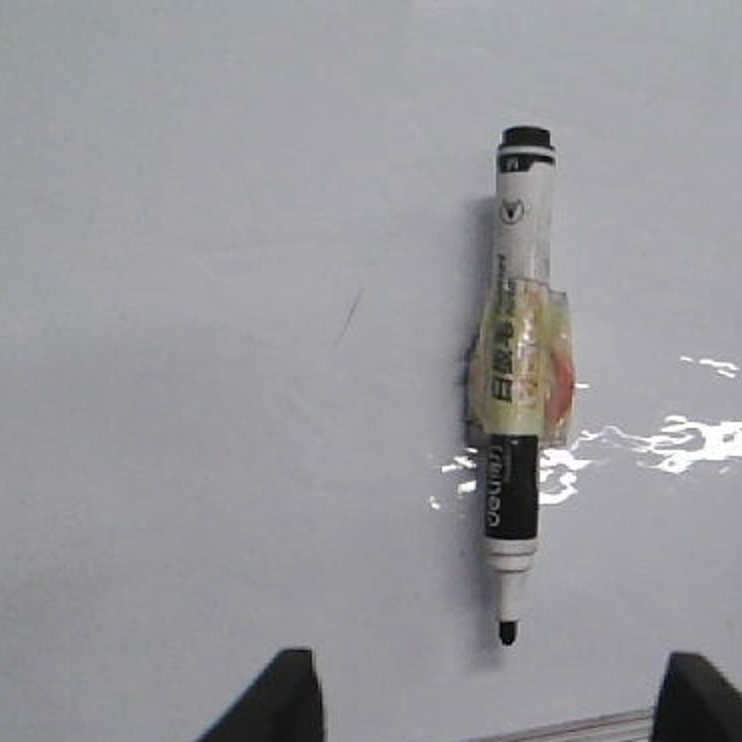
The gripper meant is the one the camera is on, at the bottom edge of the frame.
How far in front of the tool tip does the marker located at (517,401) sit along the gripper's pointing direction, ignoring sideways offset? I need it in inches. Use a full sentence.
Only counting the approach direction, the marker located at (517,401) is forward of the fingertip plane by 5.2 inches.

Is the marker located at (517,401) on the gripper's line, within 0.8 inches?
Yes.

